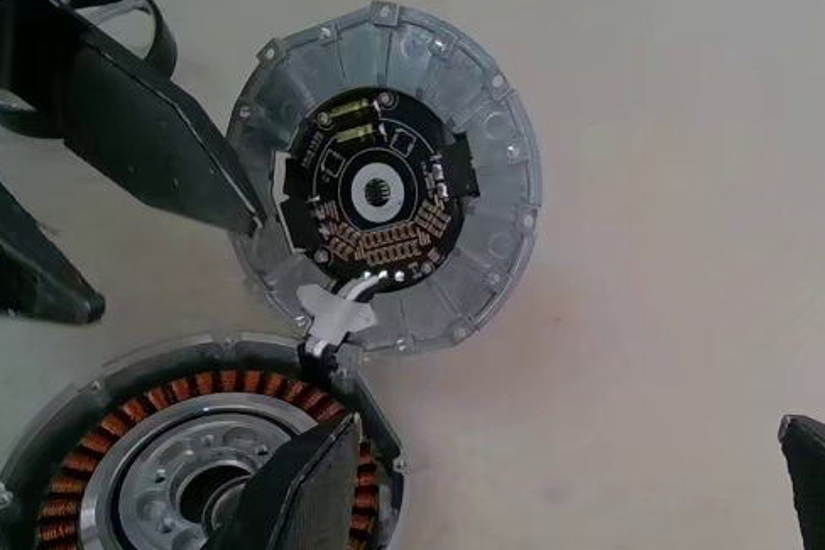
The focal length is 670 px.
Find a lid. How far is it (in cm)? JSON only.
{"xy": [381, 136], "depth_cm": 16.5}
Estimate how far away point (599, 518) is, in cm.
18.5
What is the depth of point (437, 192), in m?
0.16
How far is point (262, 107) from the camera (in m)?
0.17
